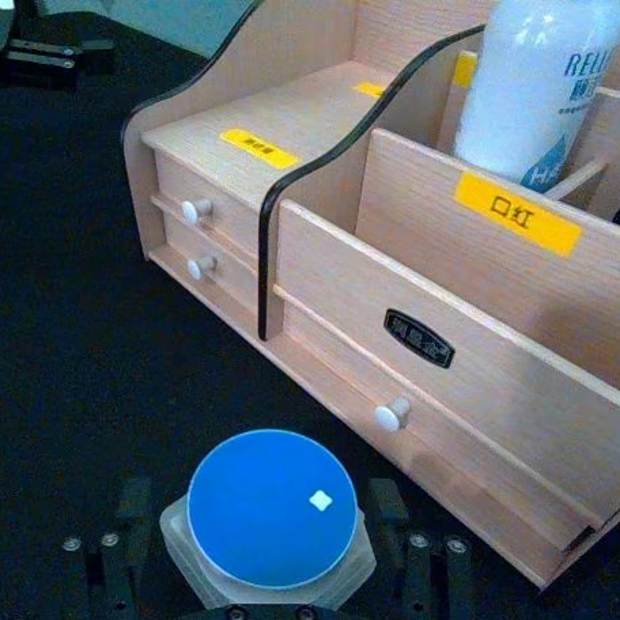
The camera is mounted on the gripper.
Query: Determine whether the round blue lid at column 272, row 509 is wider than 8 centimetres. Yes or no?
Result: no
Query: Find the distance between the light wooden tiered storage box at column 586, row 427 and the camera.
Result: From the lens, the light wooden tiered storage box at column 586, row 427 is about 16.0 centimetres away.
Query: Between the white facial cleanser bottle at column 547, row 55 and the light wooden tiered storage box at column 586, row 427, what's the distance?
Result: The distance from the white facial cleanser bottle at column 547, row 55 to the light wooden tiered storage box at column 586, row 427 is 12.5 centimetres.
